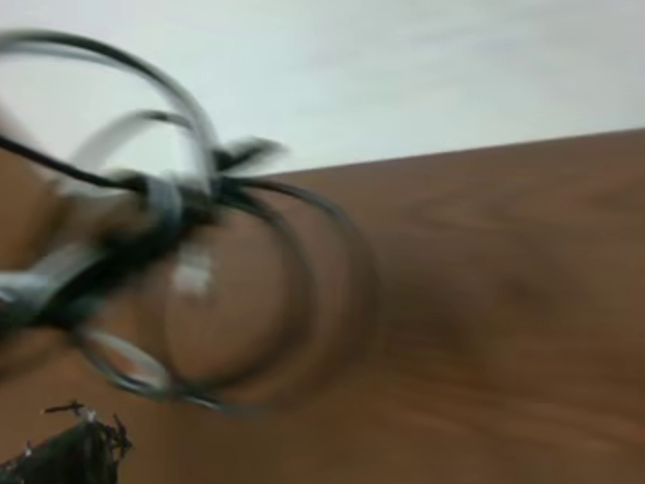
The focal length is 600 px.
State how much farther from the camera the spot at pixel column 2, row 235 is than the spot at pixel column 85, row 96. approx. 5.8 inches
What's the depth to the spot at pixel column 272, row 43? approx. 26.8 inches
depth check: the spot at pixel column 48, row 65 vs the spot at pixel column 448, row 101, which is farther the spot at pixel column 48, row 65
